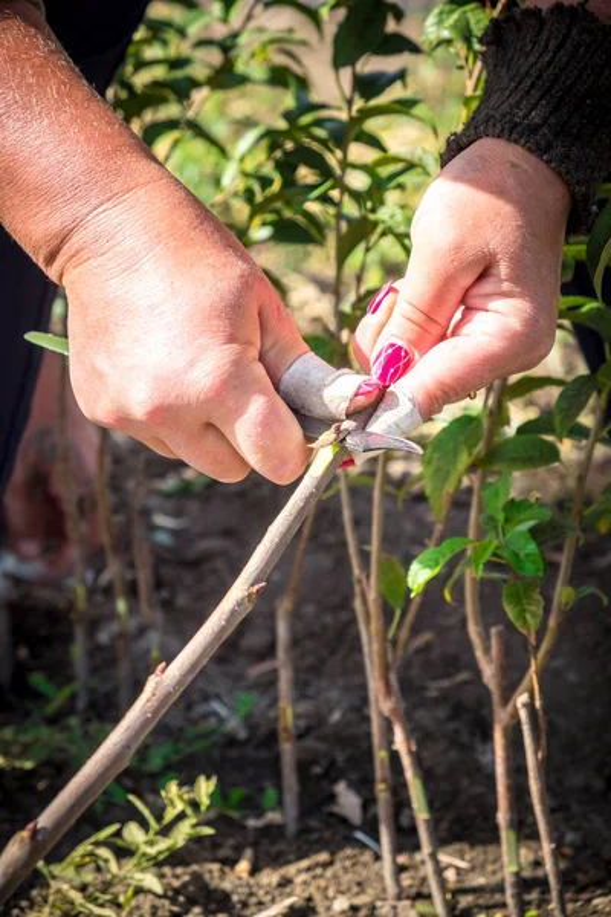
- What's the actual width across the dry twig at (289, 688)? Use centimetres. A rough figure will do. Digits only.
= 1
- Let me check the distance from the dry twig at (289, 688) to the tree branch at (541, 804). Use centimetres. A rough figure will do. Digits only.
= 28
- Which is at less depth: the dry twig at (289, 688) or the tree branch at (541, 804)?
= tree branch
